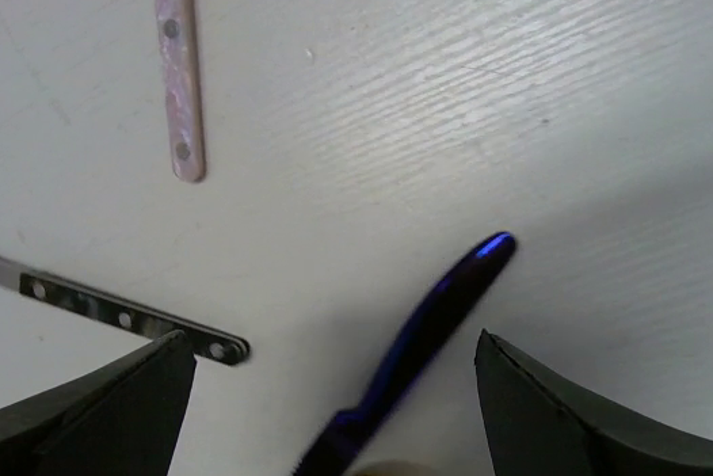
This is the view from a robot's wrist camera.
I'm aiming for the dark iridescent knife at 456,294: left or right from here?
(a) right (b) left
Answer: a
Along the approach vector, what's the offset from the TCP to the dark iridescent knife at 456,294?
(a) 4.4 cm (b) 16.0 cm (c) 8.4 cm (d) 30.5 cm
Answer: a
